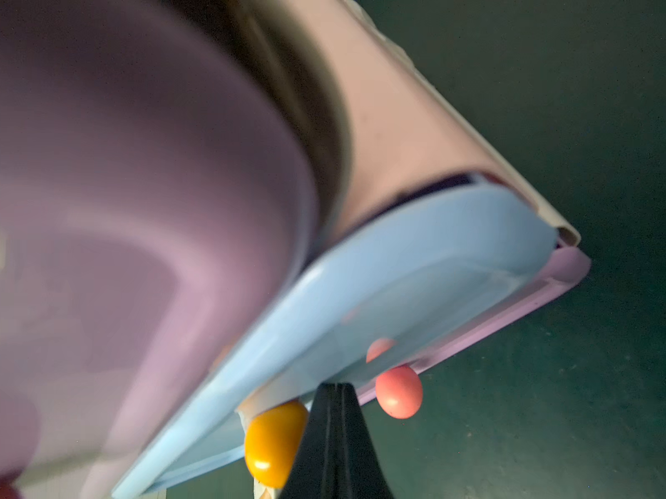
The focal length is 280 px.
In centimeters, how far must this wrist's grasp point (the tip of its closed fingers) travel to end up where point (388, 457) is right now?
12.9

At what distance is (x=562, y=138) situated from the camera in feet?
0.49

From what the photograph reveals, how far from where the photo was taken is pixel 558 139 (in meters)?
0.15

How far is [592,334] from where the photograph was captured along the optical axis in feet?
0.43

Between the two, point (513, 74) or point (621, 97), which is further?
point (513, 74)

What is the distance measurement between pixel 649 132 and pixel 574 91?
0.04 meters

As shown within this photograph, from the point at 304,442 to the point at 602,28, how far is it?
215 mm

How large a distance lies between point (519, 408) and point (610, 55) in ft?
0.55

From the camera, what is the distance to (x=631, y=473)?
0.12 meters

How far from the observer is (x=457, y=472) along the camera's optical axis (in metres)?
0.16

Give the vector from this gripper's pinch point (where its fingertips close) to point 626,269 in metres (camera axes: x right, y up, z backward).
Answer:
(0.125, 0.042, -0.031)

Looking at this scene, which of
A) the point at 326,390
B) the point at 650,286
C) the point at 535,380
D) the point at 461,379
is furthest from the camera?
the point at 461,379

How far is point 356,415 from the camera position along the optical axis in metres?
0.08

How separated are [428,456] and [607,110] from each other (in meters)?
0.20

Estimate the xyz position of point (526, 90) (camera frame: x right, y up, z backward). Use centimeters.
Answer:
(10.9, 8.4, -16.3)

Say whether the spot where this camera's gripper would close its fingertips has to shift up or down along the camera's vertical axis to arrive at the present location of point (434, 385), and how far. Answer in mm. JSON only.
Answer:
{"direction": "down", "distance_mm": 27}

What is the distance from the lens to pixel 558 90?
0.15 metres

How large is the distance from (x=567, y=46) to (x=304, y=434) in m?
0.21

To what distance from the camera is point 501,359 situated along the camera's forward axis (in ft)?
0.50

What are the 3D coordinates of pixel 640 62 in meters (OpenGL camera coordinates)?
(0.138, 0.079, -0.131)

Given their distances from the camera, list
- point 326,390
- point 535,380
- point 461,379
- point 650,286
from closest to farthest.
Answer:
point 326,390 → point 650,286 → point 535,380 → point 461,379

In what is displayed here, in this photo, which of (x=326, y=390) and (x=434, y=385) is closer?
(x=326, y=390)

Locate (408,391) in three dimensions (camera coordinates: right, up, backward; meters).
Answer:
(0.034, -0.060, -0.130)

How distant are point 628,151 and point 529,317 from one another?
0.08 meters

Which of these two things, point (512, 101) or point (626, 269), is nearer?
point (626, 269)

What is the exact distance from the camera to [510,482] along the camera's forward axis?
14.3 cm
